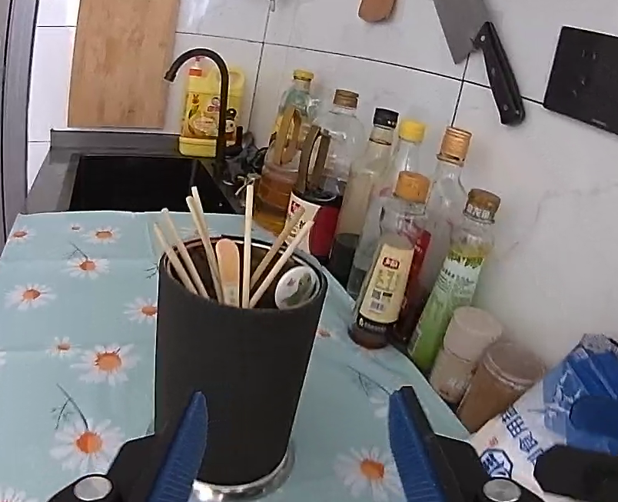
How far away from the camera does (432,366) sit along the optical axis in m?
0.495

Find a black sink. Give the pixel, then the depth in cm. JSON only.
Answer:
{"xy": [137, 181], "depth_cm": 112.6}

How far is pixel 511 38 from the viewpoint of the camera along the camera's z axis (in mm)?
454

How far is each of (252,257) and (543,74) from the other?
1.136ft

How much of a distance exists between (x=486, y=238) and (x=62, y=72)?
106.4 cm

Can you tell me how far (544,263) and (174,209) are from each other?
967 millimetres

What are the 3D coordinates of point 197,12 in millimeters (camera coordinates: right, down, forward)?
(-280, -611, 1082)

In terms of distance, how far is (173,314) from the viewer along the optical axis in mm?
268

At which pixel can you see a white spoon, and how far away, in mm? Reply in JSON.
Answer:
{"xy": [299, 286], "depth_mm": 294}

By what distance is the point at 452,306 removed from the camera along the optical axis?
48.1 cm

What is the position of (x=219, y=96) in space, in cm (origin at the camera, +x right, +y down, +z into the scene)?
(-22.1, -38.7, 113.0)

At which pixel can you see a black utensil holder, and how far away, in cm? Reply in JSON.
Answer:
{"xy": [235, 367], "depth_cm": 26.7}

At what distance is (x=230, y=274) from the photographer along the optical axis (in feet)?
1.069

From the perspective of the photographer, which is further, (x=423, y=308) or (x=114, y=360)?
(x=423, y=308)

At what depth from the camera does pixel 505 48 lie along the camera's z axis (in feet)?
1.526

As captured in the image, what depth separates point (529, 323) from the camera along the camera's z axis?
446 mm

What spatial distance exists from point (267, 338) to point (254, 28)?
1106 millimetres

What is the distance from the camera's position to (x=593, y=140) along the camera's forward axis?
1.234ft

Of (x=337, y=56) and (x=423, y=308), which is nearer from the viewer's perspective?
(x=423, y=308)

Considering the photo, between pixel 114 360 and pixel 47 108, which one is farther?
pixel 47 108
